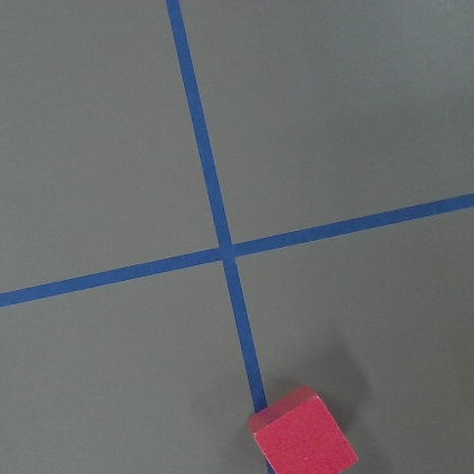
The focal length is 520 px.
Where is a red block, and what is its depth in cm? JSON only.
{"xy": [300, 439], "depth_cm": 34.2}
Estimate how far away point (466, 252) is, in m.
0.392
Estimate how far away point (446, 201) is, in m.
0.394
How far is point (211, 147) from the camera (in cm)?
39.8
